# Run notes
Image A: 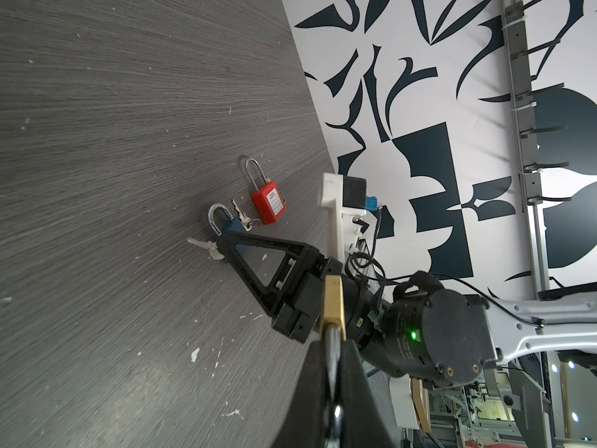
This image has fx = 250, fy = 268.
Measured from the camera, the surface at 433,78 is 0.54 metres away.
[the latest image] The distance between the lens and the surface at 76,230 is 0.19 metres.
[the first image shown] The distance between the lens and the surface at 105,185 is 0.21 metres.
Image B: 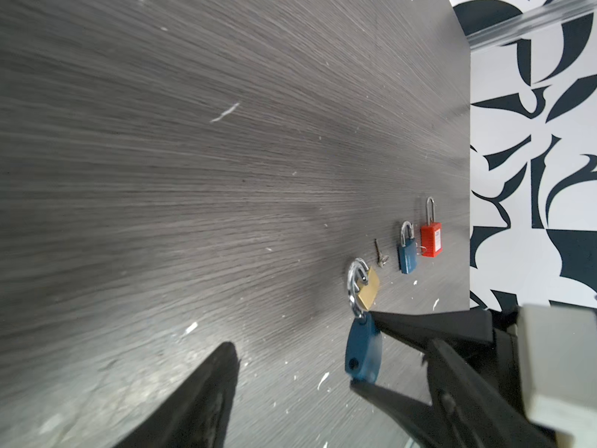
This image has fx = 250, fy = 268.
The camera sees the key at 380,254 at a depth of 0.29 metres.
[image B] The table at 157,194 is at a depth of 0.13 metres.
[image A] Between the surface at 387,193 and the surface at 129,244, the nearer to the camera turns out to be the surface at 129,244.
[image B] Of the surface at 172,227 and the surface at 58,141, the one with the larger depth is the surface at 172,227.
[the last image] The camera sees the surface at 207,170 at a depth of 0.15 metres.
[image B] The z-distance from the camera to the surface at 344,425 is 0.25 metres.
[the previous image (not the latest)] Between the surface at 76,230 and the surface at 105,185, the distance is 0.04 metres.
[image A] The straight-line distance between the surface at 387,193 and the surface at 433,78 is 0.29 metres.
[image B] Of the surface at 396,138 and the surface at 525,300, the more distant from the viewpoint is the surface at 525,300.
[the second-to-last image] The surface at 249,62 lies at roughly 0.41 metres from the camera.
